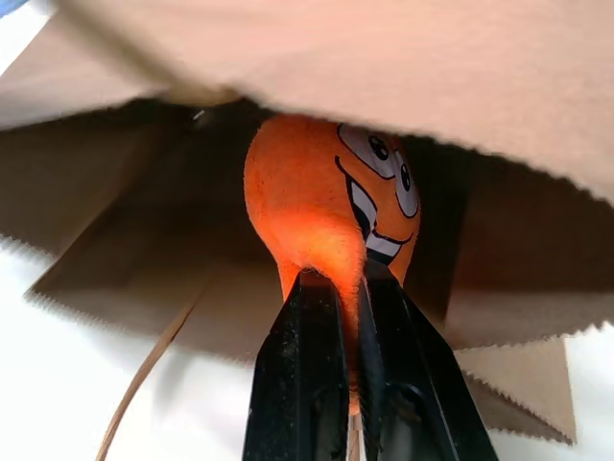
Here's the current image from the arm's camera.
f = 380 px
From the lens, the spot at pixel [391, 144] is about 4.5 inches away.
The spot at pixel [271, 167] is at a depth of 3.9 inches.
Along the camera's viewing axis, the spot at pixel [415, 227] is 4.7 inches out.
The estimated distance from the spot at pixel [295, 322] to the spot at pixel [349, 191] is 1.5 inches.
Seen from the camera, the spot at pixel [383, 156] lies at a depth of 4.2 inches.
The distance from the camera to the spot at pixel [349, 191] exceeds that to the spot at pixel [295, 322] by 1.0 inches.
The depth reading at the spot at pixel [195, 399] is 6.0 inches.
